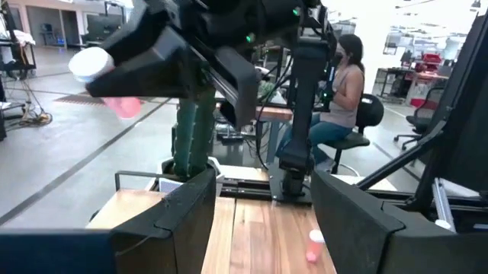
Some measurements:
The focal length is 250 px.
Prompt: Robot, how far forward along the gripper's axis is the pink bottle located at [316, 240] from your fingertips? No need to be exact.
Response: 11 inches

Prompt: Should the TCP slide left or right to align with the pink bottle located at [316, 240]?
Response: right

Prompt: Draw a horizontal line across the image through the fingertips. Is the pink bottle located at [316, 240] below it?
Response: yes

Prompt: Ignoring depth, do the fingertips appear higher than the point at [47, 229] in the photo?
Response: yes

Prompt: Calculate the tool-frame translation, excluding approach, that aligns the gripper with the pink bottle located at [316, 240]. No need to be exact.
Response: right by 5 inches, then down by 11 inches

